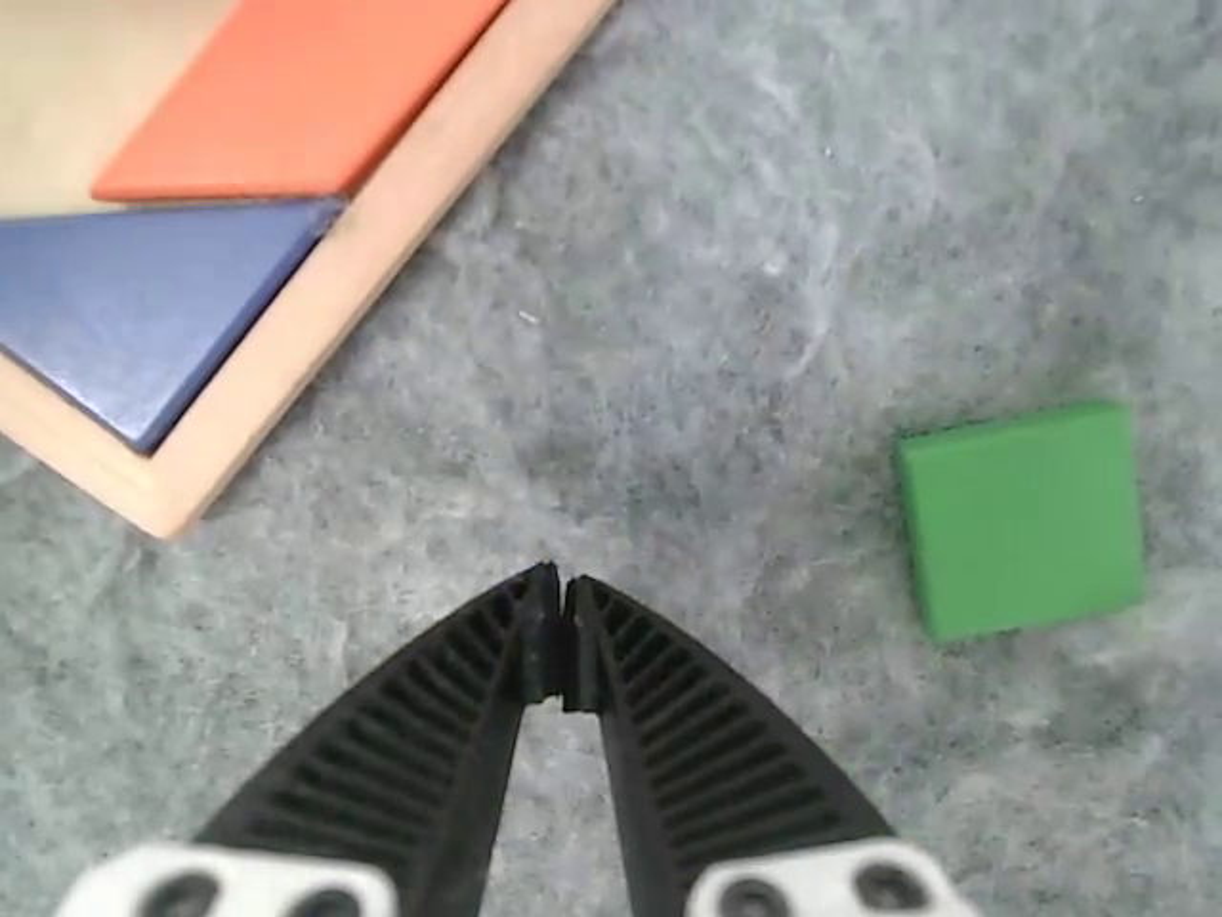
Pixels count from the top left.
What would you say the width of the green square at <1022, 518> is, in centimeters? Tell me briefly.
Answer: Side to side, the width of the green square at <1022, 518> is about 3.7cm.
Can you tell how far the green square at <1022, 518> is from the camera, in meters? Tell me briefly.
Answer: From the lens, the green square at <1022, 518> is about 0.144m away.
